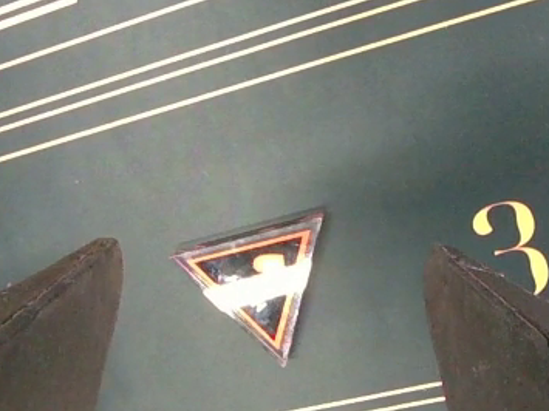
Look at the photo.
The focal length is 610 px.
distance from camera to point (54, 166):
280 mm
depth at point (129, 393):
299 mm
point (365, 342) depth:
274 mm
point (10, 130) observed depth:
280 mm
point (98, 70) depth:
267 mm
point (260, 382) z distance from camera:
286 mm
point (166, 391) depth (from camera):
295 mm
